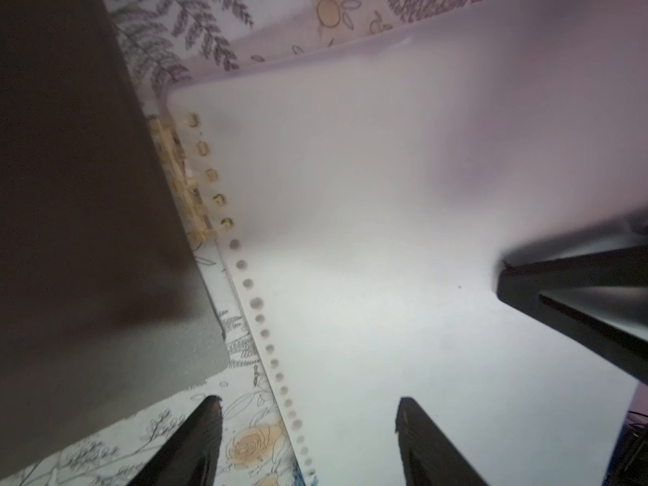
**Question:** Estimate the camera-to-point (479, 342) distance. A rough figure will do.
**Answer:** roughly 18 cm

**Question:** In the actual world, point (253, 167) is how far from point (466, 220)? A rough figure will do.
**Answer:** roughly 12 cm

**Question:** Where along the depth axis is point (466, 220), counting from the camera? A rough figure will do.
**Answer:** roughly 15 cm

